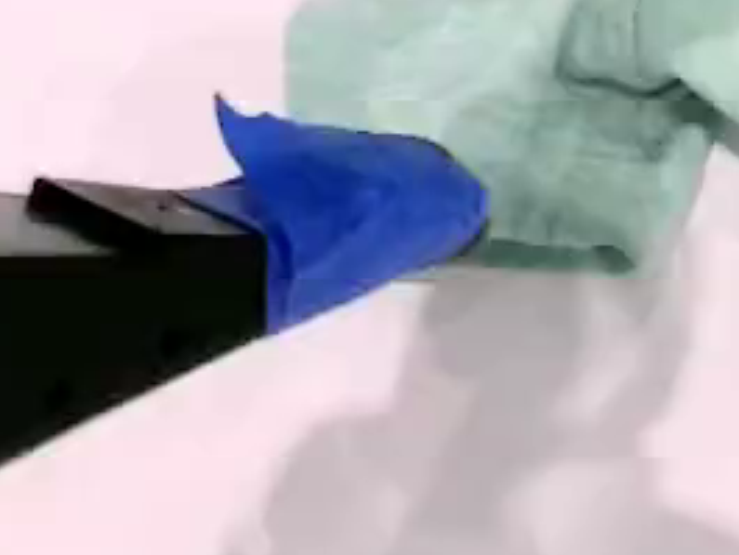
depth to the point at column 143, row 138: 0.276 metres
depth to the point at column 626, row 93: 0.179 metres
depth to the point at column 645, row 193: 0.174 metres
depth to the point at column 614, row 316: 0.183 metres
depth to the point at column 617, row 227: 0.177 metres
